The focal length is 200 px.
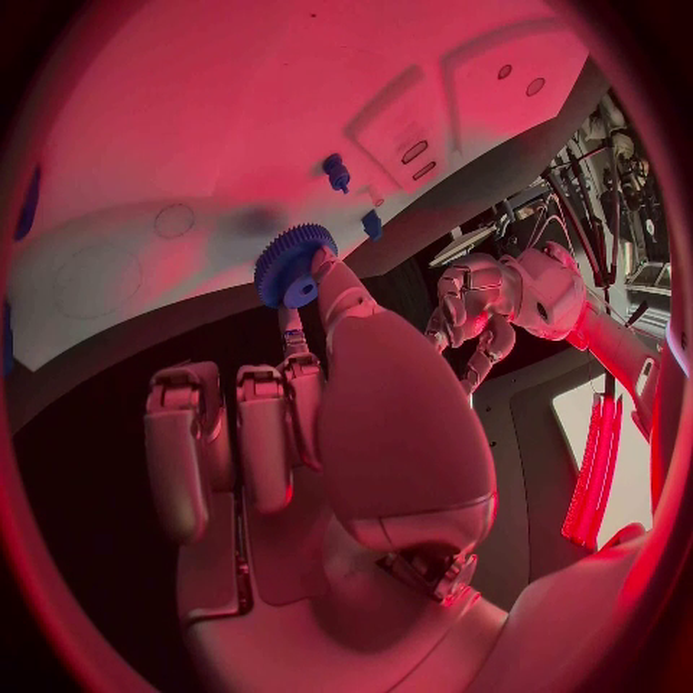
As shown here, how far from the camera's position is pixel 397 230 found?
1.069 feet

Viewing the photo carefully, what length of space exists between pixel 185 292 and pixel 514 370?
10.858 ft

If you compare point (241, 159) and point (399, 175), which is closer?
point (241, 159)

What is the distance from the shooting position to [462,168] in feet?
0.590

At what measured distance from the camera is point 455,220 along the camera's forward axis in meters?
0.430

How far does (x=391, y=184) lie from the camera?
0.165 meters

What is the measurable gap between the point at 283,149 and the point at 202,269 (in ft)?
0.337

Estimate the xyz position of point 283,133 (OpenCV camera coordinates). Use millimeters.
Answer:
(-29, -86, 73)

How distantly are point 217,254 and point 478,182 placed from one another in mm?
390

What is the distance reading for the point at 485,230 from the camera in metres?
1.081

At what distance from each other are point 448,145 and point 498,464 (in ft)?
7.133

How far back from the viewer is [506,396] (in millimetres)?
1938

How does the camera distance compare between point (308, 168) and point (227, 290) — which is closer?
point (308, 168)

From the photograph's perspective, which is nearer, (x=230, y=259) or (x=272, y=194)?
(x=272, y=194)

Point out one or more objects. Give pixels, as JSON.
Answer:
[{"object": "board", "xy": [202, 130]}, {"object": "gear", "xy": [295, 263]}]

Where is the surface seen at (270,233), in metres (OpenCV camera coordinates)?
(-0.060, -0.077, 0.149)

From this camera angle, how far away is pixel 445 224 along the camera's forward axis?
1.417 feet

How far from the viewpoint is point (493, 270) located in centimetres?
18.2
